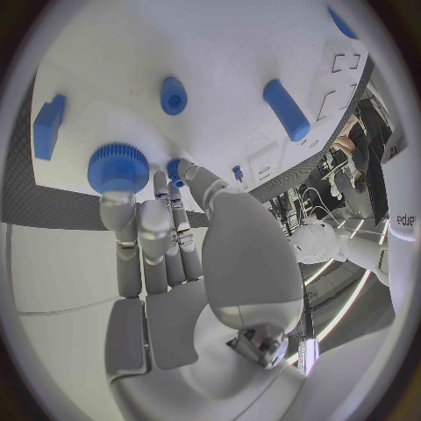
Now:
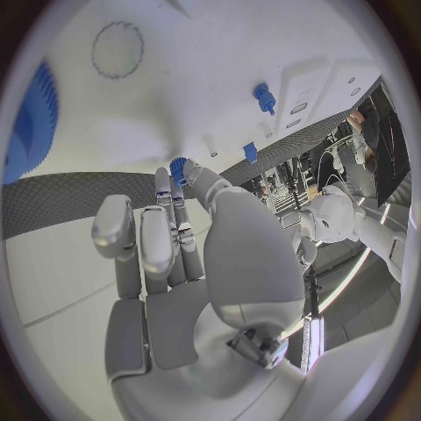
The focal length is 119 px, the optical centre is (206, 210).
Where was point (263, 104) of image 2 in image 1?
[236, 177]
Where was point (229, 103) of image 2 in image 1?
[219, 176]
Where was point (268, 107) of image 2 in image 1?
[239, 178]
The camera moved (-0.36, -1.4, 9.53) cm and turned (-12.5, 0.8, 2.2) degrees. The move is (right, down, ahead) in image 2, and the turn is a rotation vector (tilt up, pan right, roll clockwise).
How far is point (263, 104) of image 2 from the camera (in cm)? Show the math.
Match in image 1: (236, 177)
Lens distortion: too large to triangulate
Depth by eye ≈ 7.6 cm
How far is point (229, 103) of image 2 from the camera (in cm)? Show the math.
Match in image 1: (219, 176)
Lens distortion: too large to triangulate
Depth by eye ≈ 8.3 cm
